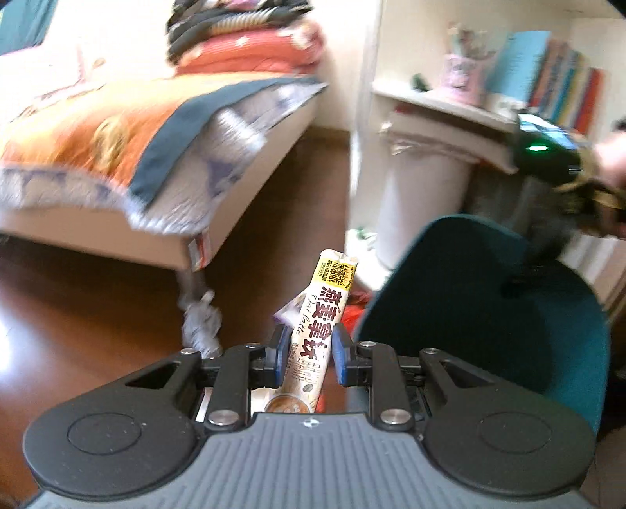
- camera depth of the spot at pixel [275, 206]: 912 mm
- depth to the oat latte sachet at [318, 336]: 143 mm
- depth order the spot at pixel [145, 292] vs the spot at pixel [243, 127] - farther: the spot at pixel [145, 292]
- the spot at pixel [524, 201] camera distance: 454 mm
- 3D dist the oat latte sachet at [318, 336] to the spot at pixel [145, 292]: 578 mm
